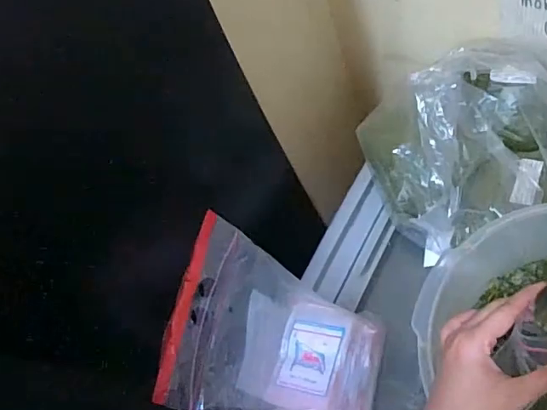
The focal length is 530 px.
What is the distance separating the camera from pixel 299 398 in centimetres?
53.3

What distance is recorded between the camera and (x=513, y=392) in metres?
0.29

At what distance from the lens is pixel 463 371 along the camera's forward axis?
0.31 meters

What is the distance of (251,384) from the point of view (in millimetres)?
536

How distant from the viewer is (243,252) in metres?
0.56

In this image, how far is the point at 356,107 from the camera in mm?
939

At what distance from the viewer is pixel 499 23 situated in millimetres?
621

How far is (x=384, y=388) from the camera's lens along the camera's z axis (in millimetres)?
601
